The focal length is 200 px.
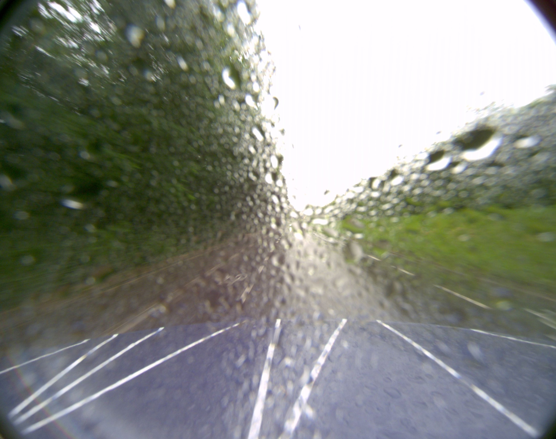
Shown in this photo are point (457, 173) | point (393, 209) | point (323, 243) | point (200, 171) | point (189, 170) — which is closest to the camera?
point (189, 170)

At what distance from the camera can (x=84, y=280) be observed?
433 cm

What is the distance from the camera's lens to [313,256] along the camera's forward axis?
8921 mm

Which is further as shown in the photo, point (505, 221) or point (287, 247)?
point (287, 247)

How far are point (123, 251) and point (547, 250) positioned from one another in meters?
10.5

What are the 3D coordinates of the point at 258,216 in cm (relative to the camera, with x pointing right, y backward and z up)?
(-268, -2498, 70)

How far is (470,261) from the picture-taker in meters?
5.53

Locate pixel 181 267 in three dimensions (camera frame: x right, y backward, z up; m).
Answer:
(-3.32, -6.63, -1.56)

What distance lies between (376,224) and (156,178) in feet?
49.2

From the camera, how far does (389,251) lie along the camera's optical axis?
9.36 metres

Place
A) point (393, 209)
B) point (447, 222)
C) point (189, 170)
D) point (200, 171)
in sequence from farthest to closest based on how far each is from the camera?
point (393, 209) > point (447, 222) > point (200, 171) > point (189, 170)

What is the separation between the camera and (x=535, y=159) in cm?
642

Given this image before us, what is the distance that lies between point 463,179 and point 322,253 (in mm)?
7367

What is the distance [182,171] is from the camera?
5308mm

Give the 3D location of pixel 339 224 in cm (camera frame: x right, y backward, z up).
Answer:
(830, -2693, -41)

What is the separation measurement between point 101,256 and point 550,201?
13065mm

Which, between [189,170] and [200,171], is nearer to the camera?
[189,170]

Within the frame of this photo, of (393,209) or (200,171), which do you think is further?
(393,209)

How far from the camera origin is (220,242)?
13737 millimetres

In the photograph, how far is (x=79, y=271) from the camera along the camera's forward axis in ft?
13.7

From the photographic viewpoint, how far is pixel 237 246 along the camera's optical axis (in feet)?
38.6

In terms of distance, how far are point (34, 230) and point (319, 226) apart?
1417 inches

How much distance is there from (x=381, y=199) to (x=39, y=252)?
63.6 ft
